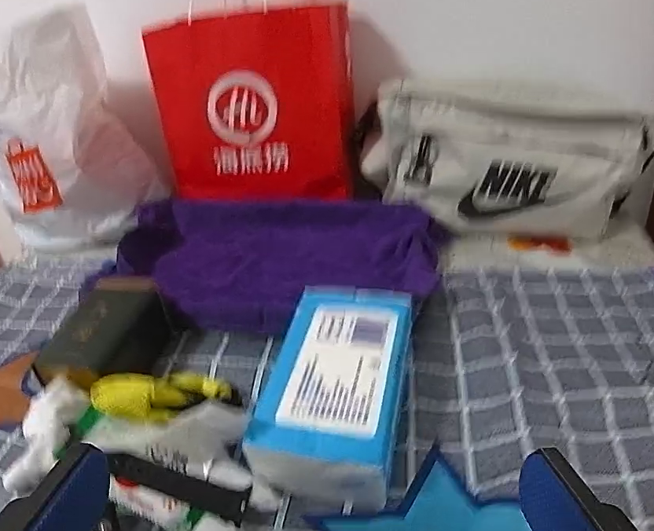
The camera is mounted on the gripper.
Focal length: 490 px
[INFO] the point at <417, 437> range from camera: 33.6 cm
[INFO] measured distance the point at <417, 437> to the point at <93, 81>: 53.1 cm
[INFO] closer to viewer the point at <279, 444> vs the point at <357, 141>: the point at <279, 444>
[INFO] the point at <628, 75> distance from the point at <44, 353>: 78.8 cm
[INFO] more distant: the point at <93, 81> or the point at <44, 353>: the point at <93, 81>
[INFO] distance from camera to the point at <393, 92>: 53.8 cm
